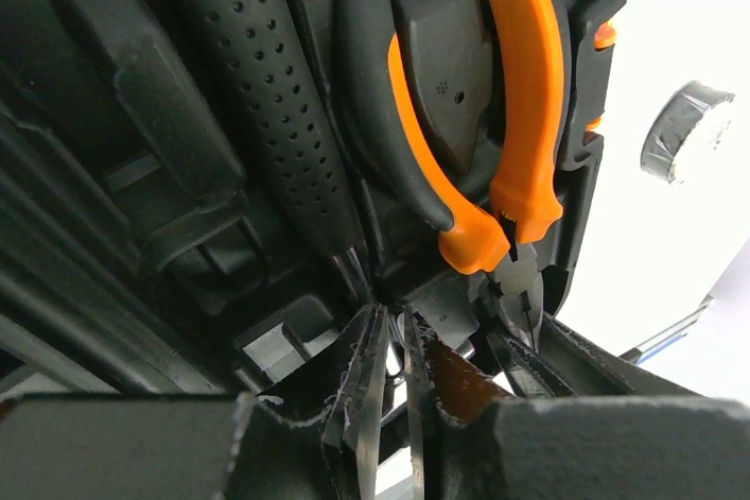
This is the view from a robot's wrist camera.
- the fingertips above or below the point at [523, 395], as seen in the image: Above.
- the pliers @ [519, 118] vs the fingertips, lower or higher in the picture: Higher.
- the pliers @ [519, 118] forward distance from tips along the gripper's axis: 25 millimeters.
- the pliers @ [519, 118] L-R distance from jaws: 36 millimeters to the right.
